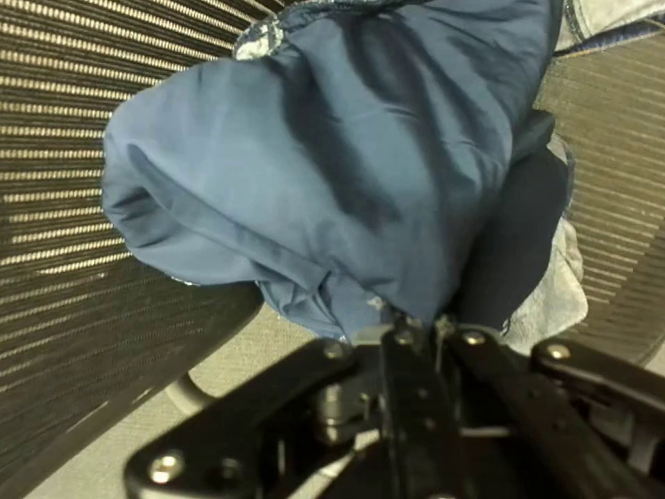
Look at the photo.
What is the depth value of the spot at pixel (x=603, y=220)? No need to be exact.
About 58 centimeters
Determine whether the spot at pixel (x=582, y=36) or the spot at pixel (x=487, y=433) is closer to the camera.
The spot at pixel (x=487, y=433)
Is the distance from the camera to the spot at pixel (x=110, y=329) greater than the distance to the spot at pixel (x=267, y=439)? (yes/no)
Yes
